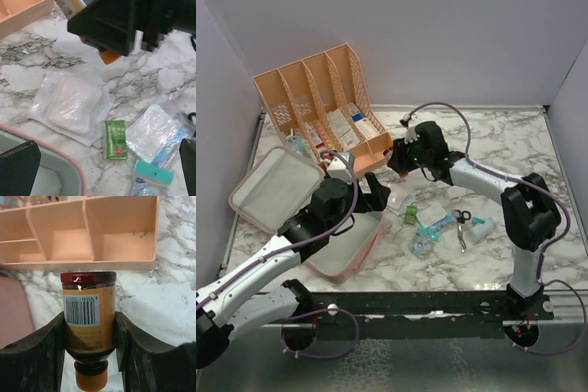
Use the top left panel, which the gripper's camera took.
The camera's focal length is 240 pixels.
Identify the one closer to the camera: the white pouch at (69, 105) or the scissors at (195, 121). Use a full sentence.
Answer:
In the comparison between the white pouch at (69, 105) and the scissors at (195, 121), the closer to the camera is the white pouch.
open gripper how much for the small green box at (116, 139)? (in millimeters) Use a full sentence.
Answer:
The width across the small green box at (116, 139) works out to 35 millimeters.
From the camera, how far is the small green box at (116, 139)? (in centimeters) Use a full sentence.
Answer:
Measured from the camera, the small green box at (116, 139) is 35.8 centimeters away.
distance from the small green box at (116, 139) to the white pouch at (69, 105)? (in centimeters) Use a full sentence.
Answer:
The small green box at (116, 139) and the white pouch at (69, 105) sit about 8.3 centimeters from each other.
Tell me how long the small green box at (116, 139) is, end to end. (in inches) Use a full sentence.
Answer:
The maximum extent of the small green box at (116, 139) is roughly 2.3 inches.
